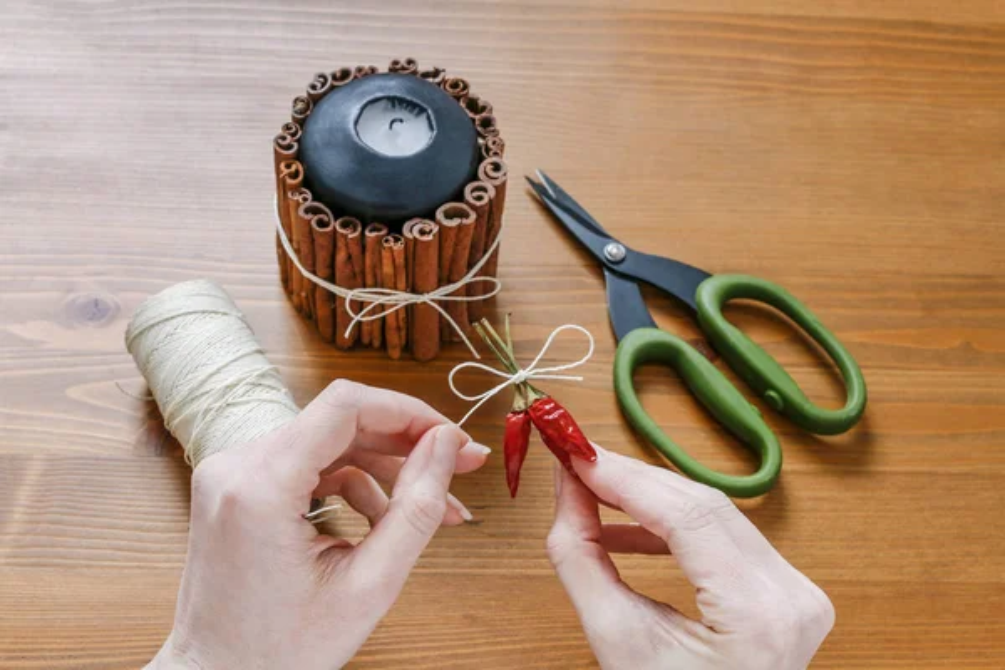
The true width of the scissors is 8.7 centimetres.
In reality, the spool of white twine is 4.8 centimetres wide.
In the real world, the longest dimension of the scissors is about 17.5 centimetres.
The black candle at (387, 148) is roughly 7.2 centimetres across.
